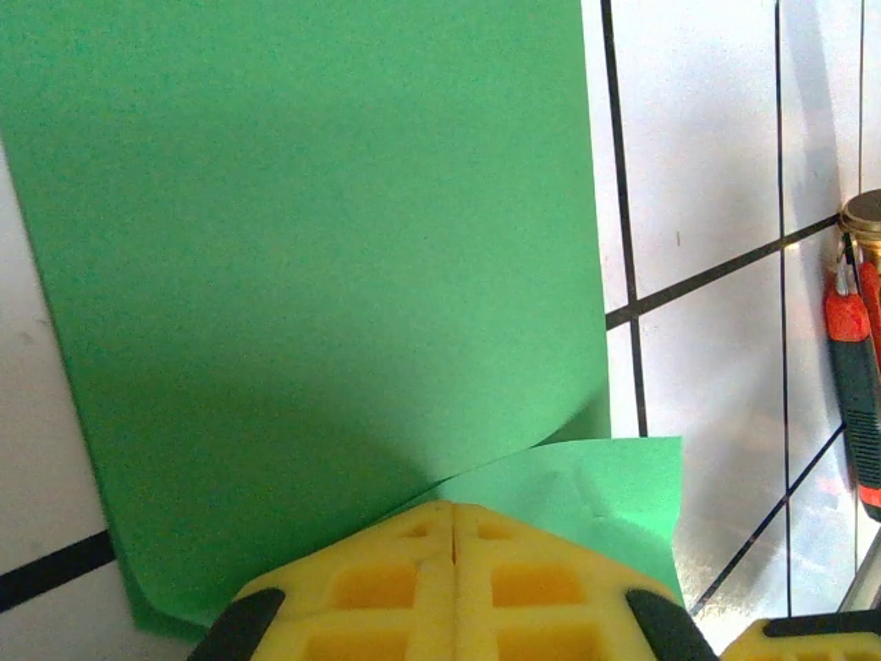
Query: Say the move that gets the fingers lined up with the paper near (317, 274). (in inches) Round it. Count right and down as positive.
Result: -1, -2
